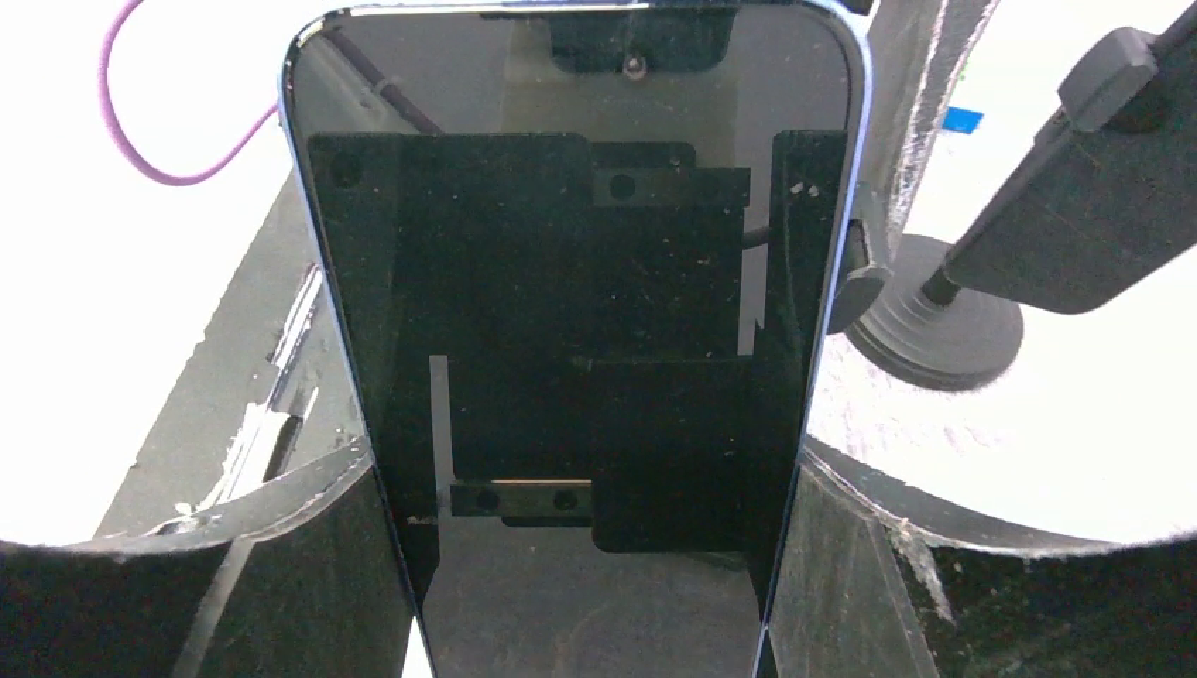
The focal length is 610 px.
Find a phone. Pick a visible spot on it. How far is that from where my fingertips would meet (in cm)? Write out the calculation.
Where the fingertips would meet: pixel (588, 410), depth ≈ 15.0 cm
Phone: pixel (575, 163), depth ≈ 7.5 cm
Forward = object depth - fingertip depth = 7.5 - 15.0 = -7.5 cm
Right of the fingertips ≈ -0.1 cm
Down from the fingertips ≈ -3.8 cm
Straight-line distance = √(forward² + right² + down²) = √((-7.5)² + (-0.1)² + (-3.8)²) = 8.4 cm
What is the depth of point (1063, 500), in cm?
31.8
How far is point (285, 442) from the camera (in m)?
0.314
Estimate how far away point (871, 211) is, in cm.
11.9
